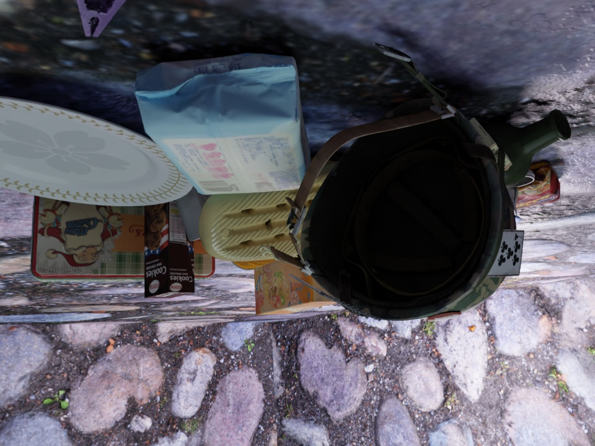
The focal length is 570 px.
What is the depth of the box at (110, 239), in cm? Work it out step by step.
Edges: (31, 252), (214, 259)
Real size ≈ 22.6 cm
Apparent size = √((214 − 31)² + (259 − 252)²) = 183 px
Distance = focal length × real size / apparent size = 570 × 22.6 / 183 = 70.4 cm
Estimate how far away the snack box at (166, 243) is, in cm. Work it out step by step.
Edges: (167, 203), (169, 295)
Real size ≈ 10.6 cm
Apparent size = √((169 − 167)² + (295 − 203)²) = 92 px
Distance = focal length × real size / apparent size = 570 × 10.6 / 92 = 65.7 cm
